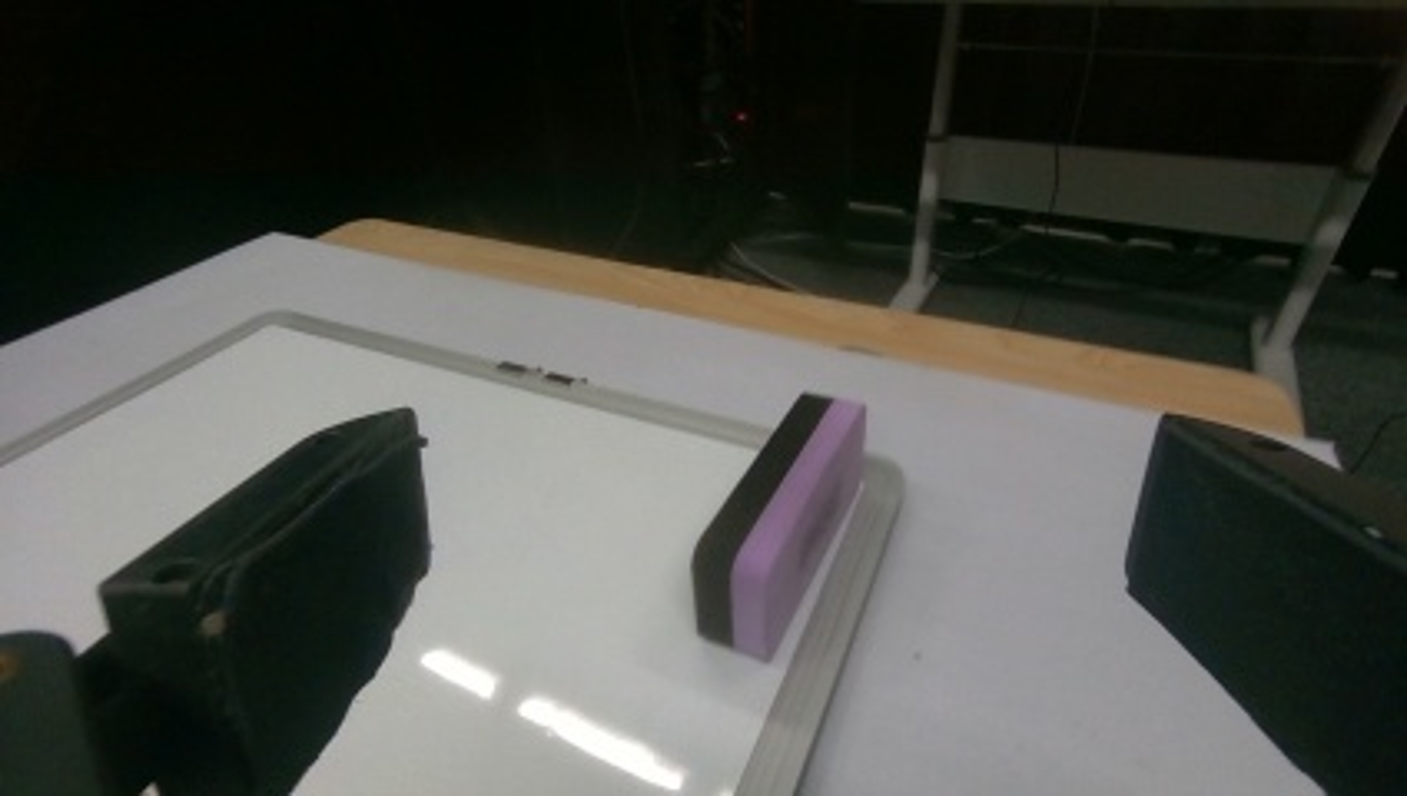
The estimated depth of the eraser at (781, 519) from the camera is 25.0 cm.
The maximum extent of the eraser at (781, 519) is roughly 11.0 cm.
